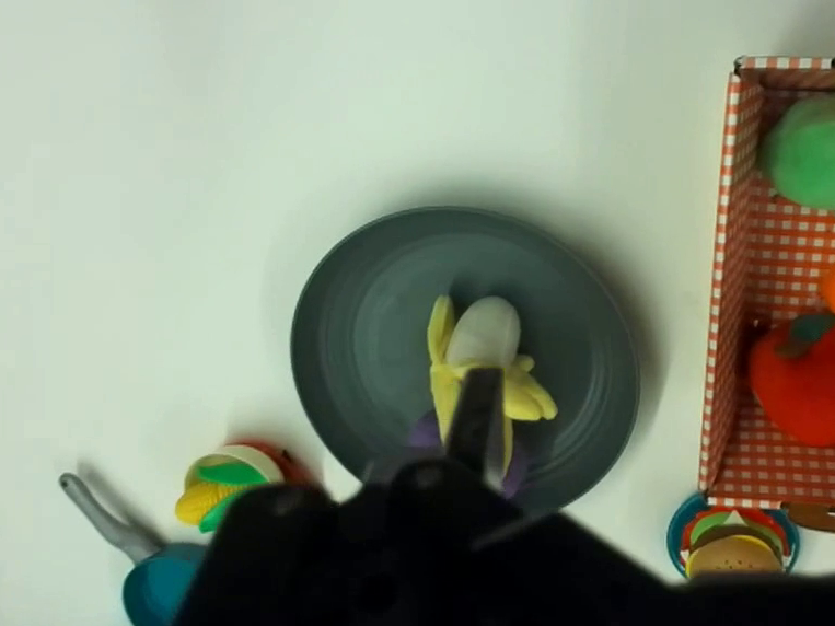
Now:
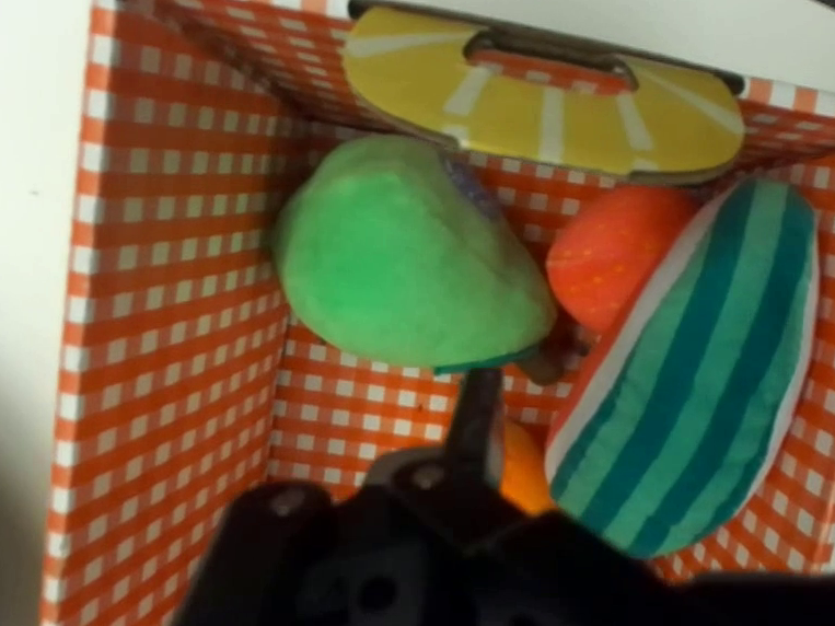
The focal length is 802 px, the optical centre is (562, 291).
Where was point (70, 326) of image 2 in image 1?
[721, 207]
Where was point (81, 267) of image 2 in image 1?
[725, 183]
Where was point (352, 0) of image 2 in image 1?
[833, 60]
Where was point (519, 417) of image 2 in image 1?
out of view
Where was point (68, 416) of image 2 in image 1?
[721, 242]
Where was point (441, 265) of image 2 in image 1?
out of view
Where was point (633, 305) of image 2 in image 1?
out of view
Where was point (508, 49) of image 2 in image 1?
out of view
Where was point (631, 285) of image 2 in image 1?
out of view
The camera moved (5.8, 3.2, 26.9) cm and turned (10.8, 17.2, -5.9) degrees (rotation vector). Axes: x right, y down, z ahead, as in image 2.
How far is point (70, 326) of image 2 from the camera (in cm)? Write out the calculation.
Same point in image 1: (721, 207)
Lens distortion: small
Without the rotation = (721, 207) rotated by (-10.8, -17.2, 5.9) degrees = (477, 364)
Disparity in x = 477 - 70 = 407 px
Pixels from centre = 477 - 562 = -85 px
Depth = (focal length * move right - pixels from centre * move ahead) / disparity = (802 * 5.8 - (-85) * 26.9) / 407 = (4651.6 - (-2286.5)) / 407 = 6938.1 / 407 = 17.0 cm
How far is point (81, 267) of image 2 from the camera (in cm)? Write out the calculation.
Same point in image 1: (725, 183)
Lens distortion: small
Without the rotation = (725, 183) rotated by (-10.8, -17.2, 5.9) degrees = (483, 341)
Disparity in x = 483 - 81 = 402 px
Pixels from centre = 483 - 562 = -79 px
Depth = (focal length * move right - pixels from centre * move ahead) / disparity = (802 * 5.8 - (-79) * 26.9) / 402 = (4651.6 - (-2125.1)) / 402 = 6776.7 / 402 = 16.9 cm
